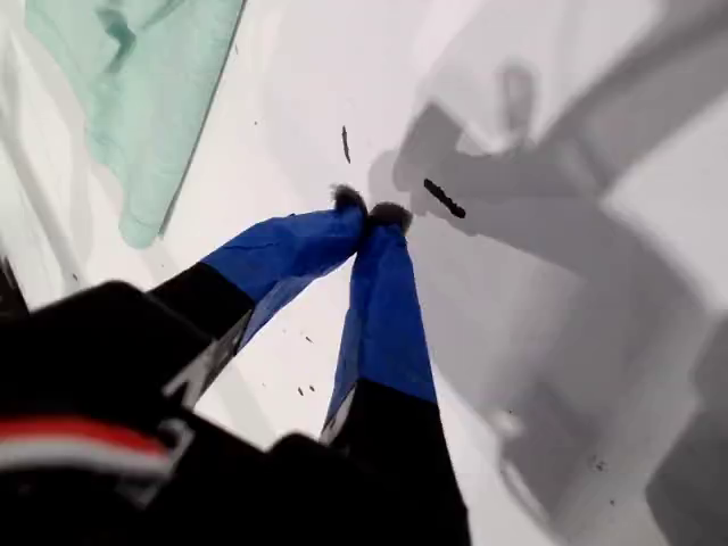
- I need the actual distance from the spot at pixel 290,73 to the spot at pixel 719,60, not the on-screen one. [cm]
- 12.9 cm
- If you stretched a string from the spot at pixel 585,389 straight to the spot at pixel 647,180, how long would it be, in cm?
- 5.6 cm
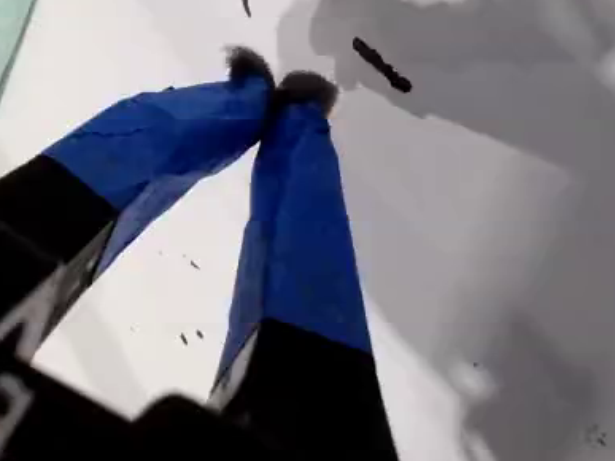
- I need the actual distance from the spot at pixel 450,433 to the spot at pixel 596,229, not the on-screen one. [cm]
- 6.2 cm
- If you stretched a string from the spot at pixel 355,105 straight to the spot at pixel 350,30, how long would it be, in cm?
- 1.6 cm
